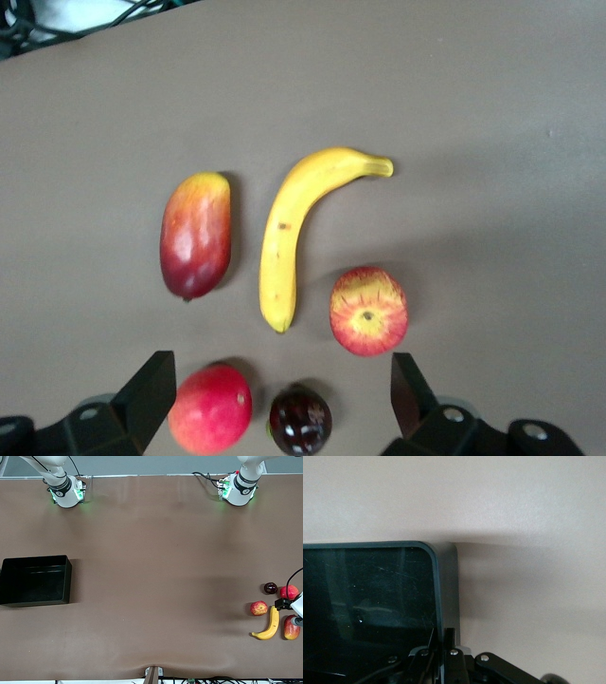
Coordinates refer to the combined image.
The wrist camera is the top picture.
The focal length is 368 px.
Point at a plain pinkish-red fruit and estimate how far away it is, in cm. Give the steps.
Location: (211, 410)
Edges: (170, 432), (248, 389)
Size in pixels = √((248 − 170)² + (432 − 389)²) = 89 px
True size ≈ 7.9 cm
Depth = focal length × true size / size in pixels = 368 × 7.9 / 89 = 32.7 cm
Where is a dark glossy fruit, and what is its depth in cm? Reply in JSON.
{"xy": [300, 421], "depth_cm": 33.1}
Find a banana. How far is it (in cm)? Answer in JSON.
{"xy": [289, 238], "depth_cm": 32.9}
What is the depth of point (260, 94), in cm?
35.7
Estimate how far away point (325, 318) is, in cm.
37.0
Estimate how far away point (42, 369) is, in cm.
42.0
